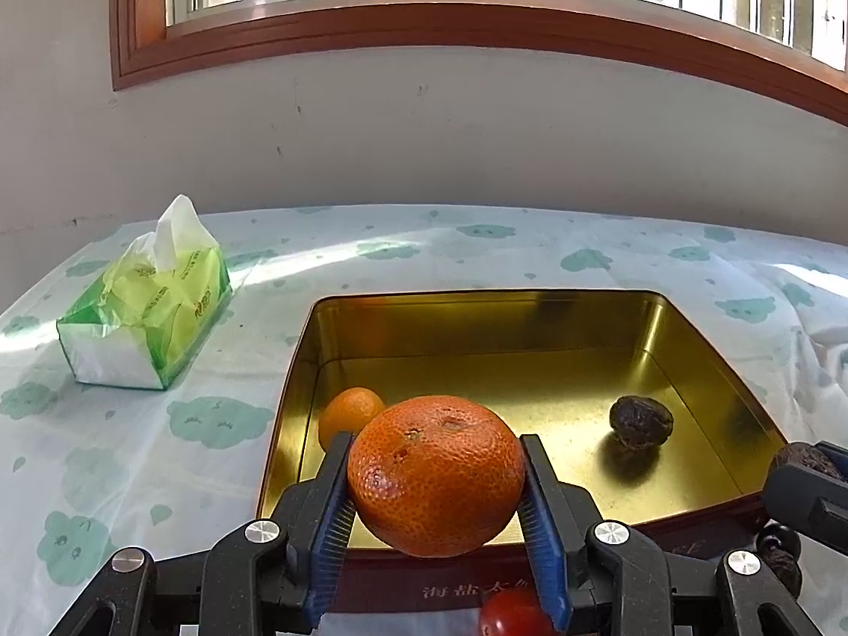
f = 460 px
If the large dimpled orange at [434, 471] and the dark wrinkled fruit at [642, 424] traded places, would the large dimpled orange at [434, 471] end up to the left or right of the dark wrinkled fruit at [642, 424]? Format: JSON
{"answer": "right"}
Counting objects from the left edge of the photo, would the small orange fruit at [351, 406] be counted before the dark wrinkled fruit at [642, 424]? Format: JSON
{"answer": "yes"}
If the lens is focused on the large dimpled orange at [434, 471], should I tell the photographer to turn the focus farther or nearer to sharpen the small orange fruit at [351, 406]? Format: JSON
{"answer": "farther"}
